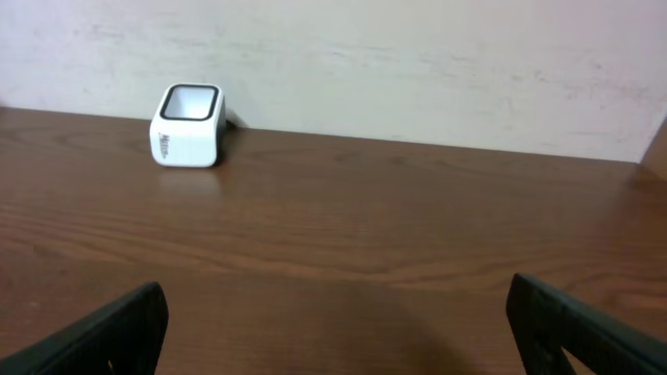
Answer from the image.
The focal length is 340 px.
1. Find the distance between pixel [279, 286] and the pale wall at [418, 52].
1. 0.415 metres 2. 0.678 metres
1.
2. Find the distance between pixel [49, 38] and the scanner at [188, 124].
1. 0.598 metres 2. 0.324 metres
2.
3. Find the distance between pixel [265, 79] and pixel [558, 124].
1. 0.769 metres 2. 0.503 metres 3. 0.329 metres
2.
4. Find the distance between pixel [29, 317] and pixel [199, 289].
1. 0.127 metres 2. 0.186 metres 3. 0.272 metres
1.
5. Estimate the camera's range to the scanner at [188, 124].
1. 1.656 metres 2. 0.693 metres 3. 1.071 metres 4. 0.448 metres
4.
